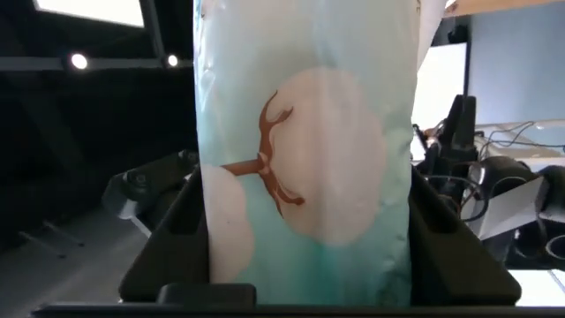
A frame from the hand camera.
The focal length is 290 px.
- depth reading for the spot at (125, 208): 20.0 cm
